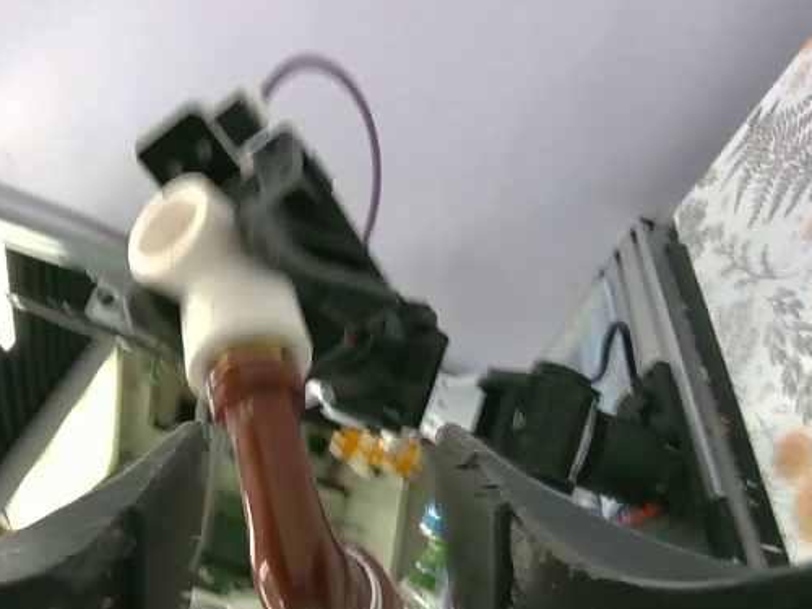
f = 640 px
**Question:** Taking x to grow rightward, would the offset dx = x_centre - x_object for the white elbow fitting near (189, 255) be positive or negative?
**Answer:** positive

**Question:** Suppose the picture is drawn on a screen starting at its bottom row. Which shows up first, the white elbow fitting near (189, 255) or the reddish-brown faucet near (304, 572)?
**Answer:** the reddish-brown faucet

**Question:** A scanner reads this picture one horizontal line at a time, beginning with the top line. Which of the reddish-brown faucet near (304, 572) or the white elbow fitting near (189, 255) does it reach first?
**Answer:** the white elbow fitting

